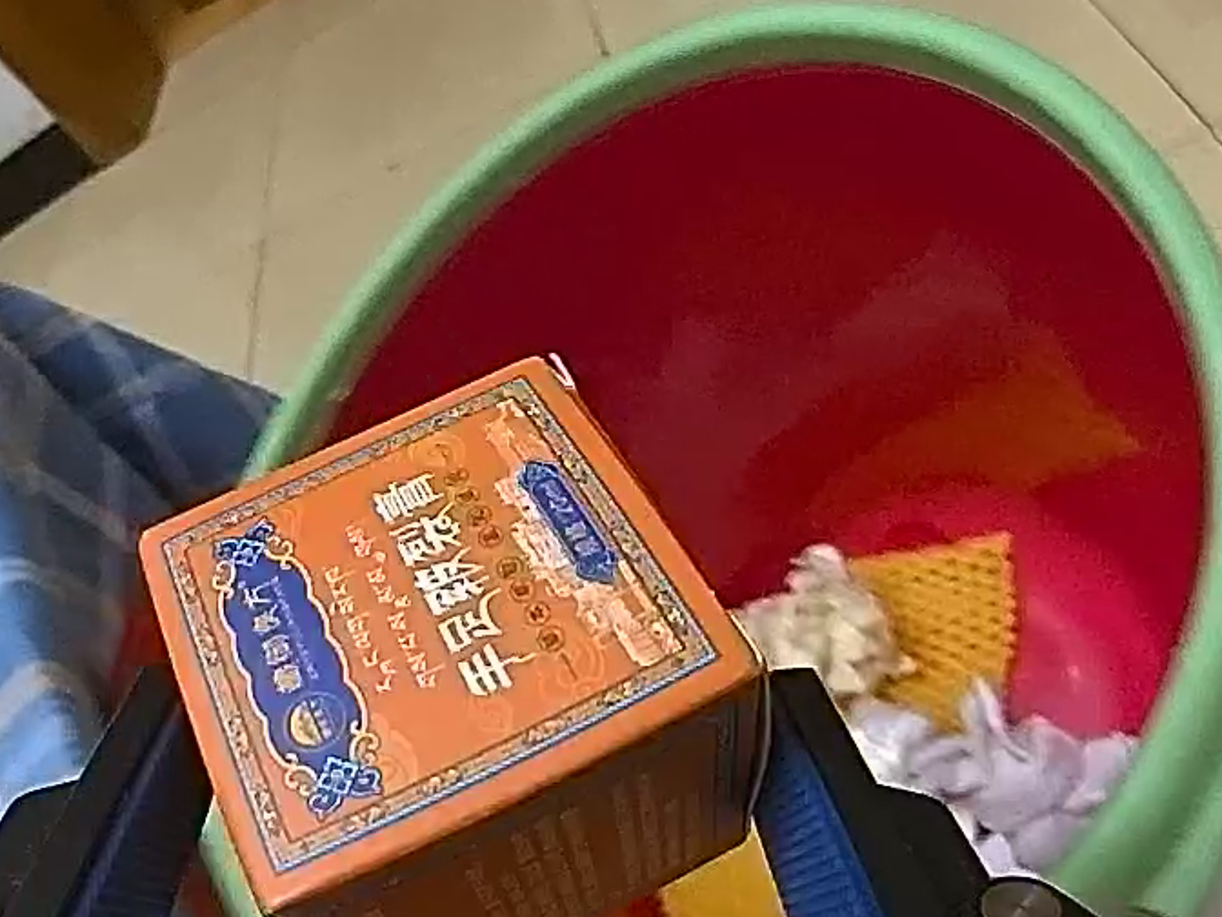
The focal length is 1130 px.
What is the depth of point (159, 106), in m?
1.94
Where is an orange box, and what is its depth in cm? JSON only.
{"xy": [470, 699], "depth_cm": 9.4}
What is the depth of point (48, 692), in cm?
23.7
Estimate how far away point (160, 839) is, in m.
0.09
